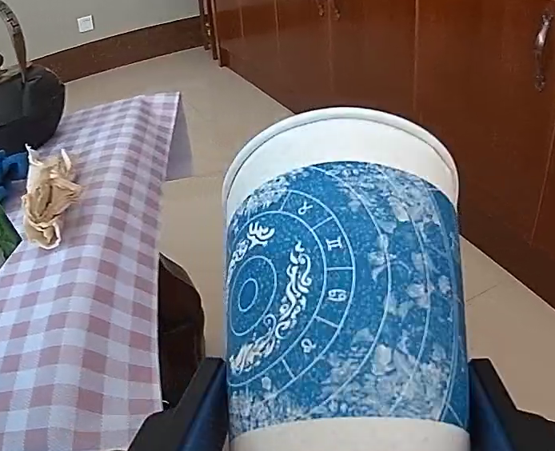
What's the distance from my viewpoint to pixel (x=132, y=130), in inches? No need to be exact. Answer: about 21in
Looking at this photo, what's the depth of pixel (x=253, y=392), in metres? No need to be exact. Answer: about 0.09m
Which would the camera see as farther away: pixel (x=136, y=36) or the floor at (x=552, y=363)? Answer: pixel (x=136, y=36)
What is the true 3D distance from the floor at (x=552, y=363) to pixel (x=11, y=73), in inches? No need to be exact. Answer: about 36in
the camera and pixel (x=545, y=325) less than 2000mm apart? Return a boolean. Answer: true
